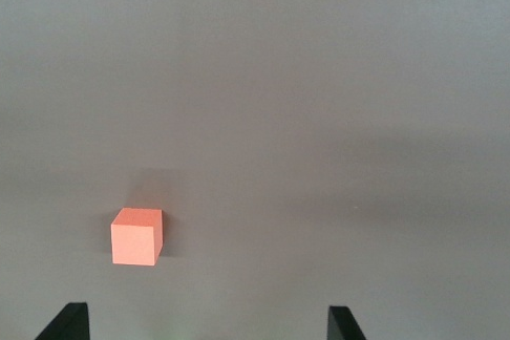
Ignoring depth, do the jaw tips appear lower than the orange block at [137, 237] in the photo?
yes
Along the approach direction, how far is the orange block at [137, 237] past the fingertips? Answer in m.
0.401 metres
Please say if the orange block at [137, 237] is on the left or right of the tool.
left
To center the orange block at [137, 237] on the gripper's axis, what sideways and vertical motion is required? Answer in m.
0.127 metres left; 0.089 metres down
